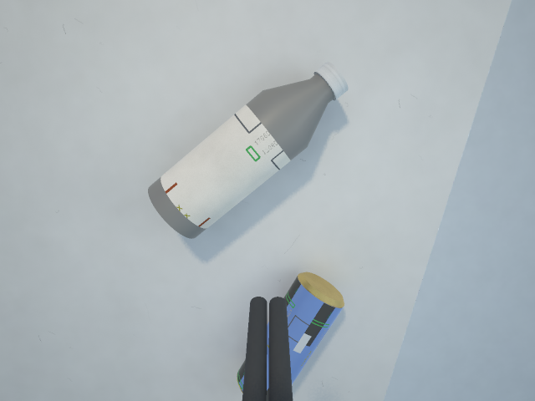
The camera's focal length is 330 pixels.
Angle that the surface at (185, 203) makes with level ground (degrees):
0
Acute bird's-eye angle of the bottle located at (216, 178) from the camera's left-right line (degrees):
39
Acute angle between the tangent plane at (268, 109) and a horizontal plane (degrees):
30
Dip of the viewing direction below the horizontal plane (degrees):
78
